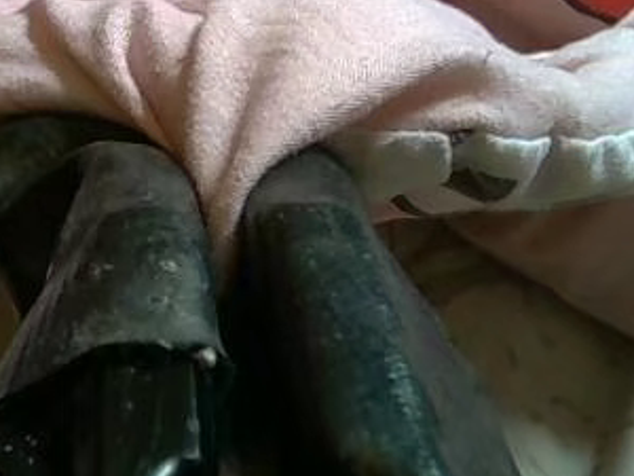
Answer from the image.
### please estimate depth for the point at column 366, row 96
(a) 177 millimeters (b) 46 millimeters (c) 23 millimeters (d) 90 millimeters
d

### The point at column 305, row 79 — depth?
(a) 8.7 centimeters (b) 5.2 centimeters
a

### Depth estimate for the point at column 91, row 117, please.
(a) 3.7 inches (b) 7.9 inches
a

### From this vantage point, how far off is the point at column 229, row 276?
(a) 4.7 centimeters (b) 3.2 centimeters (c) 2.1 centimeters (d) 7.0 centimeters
d

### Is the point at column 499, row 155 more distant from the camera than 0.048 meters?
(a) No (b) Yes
b

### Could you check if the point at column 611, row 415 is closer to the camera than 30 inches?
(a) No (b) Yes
b

